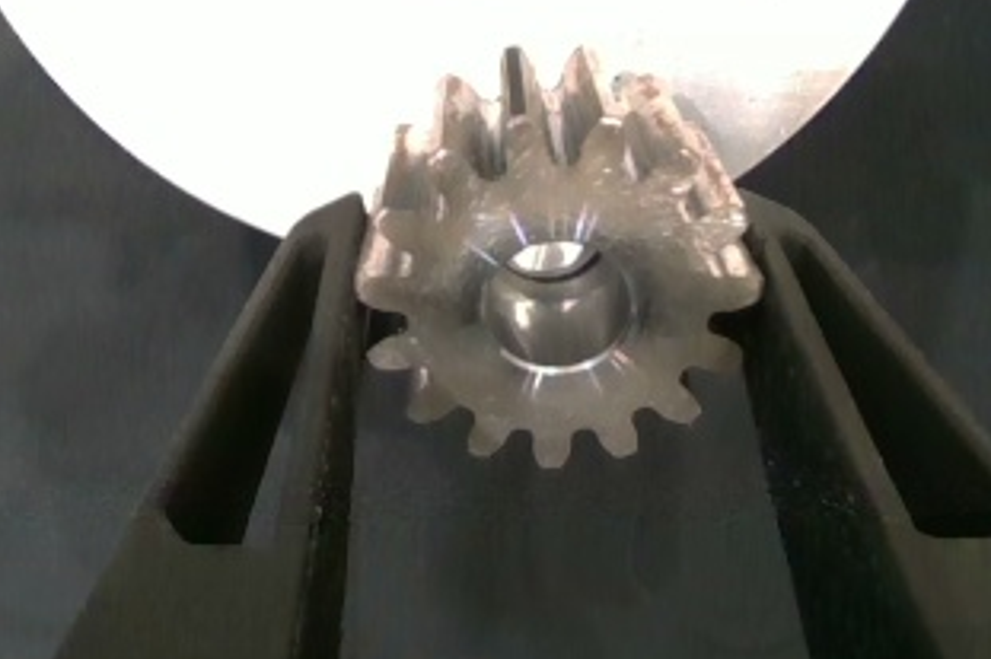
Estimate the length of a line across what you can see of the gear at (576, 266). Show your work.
True size: about 3.6 cm
Opposite edges: (376, 203), (716, 311)
Apparent size = sqrt((716 - 376)^2 + (311 - 203)^2) = 357 px
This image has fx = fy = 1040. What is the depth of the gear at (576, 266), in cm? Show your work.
Distance = focal length * true size / apparent size = 1040 * 3.6 / 357 = 10.5 cm
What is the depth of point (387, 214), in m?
0.10
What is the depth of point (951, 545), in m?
0.07
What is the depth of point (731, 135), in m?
0.14
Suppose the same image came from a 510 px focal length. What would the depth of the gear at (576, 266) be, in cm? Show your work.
Distance = focal length * true size / apparent size = 510 * 3.6 / 357 = 5.1 cm
